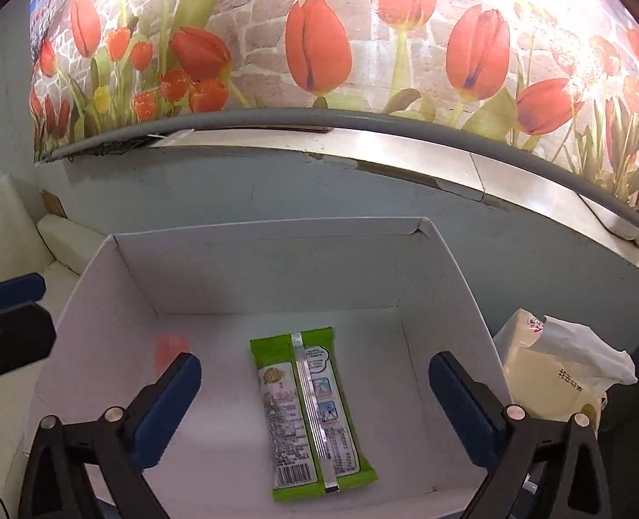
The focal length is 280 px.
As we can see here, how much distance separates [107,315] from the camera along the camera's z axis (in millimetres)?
186

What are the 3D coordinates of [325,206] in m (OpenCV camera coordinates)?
(0.008, -0.064, 0.331)

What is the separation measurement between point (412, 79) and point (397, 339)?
0.822 ft

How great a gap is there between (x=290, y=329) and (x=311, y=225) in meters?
0.114

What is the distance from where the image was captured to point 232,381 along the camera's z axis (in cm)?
22.7

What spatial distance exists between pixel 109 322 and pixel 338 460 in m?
0.225

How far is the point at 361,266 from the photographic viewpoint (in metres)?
0.245

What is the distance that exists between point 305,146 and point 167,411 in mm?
298

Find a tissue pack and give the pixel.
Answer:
(558, 369)

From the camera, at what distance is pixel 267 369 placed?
0.729ft

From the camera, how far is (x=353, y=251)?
0.233m

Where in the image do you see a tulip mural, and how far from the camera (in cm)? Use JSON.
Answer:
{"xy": [318, 44], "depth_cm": 19.2}

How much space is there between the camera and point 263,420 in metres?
0.201

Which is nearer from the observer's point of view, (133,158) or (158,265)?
(158,265)

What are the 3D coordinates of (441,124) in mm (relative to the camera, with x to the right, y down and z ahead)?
(114, -127, 216)

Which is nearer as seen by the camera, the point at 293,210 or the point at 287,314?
the point at 287,314

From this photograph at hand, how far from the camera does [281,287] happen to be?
0.258 metres

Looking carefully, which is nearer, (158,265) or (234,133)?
(158,265)

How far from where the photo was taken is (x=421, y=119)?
21.9 cm
